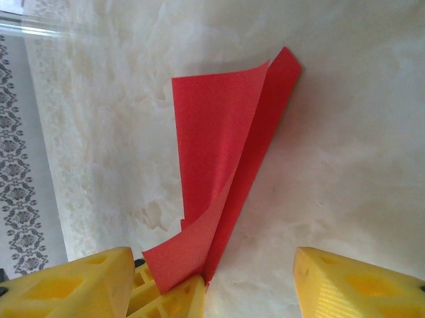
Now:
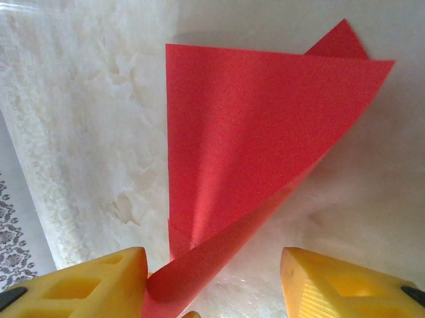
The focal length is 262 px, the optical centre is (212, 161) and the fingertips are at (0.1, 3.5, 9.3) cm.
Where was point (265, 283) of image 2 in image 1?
[278, 281]
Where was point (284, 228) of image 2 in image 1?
[296, 230]
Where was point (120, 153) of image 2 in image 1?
[156, 165]
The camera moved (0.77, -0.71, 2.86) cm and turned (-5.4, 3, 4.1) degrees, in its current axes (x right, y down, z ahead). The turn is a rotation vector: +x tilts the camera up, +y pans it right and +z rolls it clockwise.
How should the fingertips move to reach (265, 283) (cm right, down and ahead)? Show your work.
Match in image 1: (278, 281)
Lens distortion: small
Corrected for the turn = (278, 281) rotated by (5.4, -3, -4.1) degrees = (269, 247)
Parallax in y = 247 − 283 = -36 px
Pixels from centre = 247 − 161 = 86 px
Depth = (focal length × move down − pixels from centre × move ahead) / parallax = (262 × (-0.71) − 86 × 2.86) / (-36) = (-186.02 − 245.96) / (-36) = -431.98 / (-36) = 12.0 cm
Right of the camera = (x − centre x) × depth / focal length = (265 − 212) × 12.0 / 262 = 2.4 cm
Down from the camera = (y − centre y) × depth / focal length = (283 − 161) × 12.0 / 262 = 5.6 cm
From the fingertips = (right, down, depth) − fingertips = (2.4, 5.6, 12.0) − (0.1, 3.5, 9.3) = (2.3, 2.1, 2.7) cm
Between the fingers? no
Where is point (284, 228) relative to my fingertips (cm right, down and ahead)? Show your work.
Match in image 1: (296, 230)
Lens distortion: small
Corrected for the turn = (296, 230) rotated by (5.4, -3, -4.1) degrees = (283, 198)
Parallax in y = 198 − 228 = -30 px
Pixels from centre = 198 − 161 = 37 px
Depth = (focal length × move down − pixels from centre × move ahead) / parallax = (262 × (-0.71) − 37 × 2.86) / (-30) = (-186.02 − 105.82) / (-30) = -291.84 / (-30) = 9.7 cm
Right of the camera = (x − centre x) × depth / focal length = (284 − 212) × 9.7 / 262 = 2.7 cm
Down from the camera = (y − centre y) × depth / focal length = (228 − 161) × 9.7 / 262 = 2.5 cm
From the fingertips = (right, down, depth) − fingertips = (2.7, 2.5, 9.7) − (0.1, 3.5, 9.3) = (2.6, -1.0, 0.4) cm
Between the fingers? maybe
